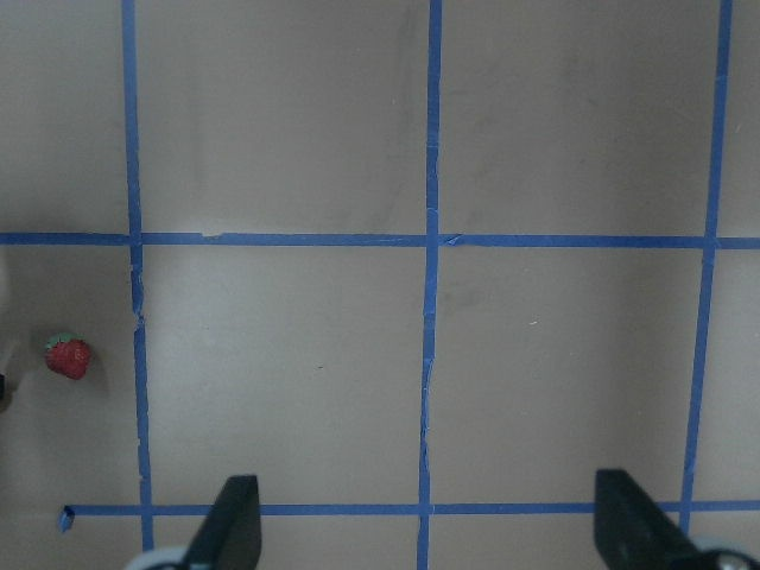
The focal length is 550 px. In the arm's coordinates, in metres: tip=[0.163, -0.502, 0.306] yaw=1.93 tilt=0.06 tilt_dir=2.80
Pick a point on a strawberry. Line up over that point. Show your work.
Strawberry: at (67, 356)
Spot straight below the gripper: (387, 333)
Offset right in the picture ≈ -0.252 m
Offset up in the picture ≈ -0.007 m
Picture right, in the arm's axes = (cos(yaw), sin(yaw)) = (cos(1.93), sin(1.93)) = (-0.352, 0.936)
Picture up, in the arm's axes = (-sin(yaw), cos(yaw)) = (-0.936, -0.352)
Move = offset right × picture right + offset up × picture up = -0.252 × (-0.352, 0.936) + (-0.007) × (-0.936, -0.352) = (0.095, -0.233) m
New position = tip + move = (0.163, -0.502) + (0.095, -0.233) = (0.258, -0.735) m
Distance to move = √(0.095² + (-0.233)²) = 0.252 m
Lined up already (within 0.02 m)? 0.252 ≥ 0.02, so no
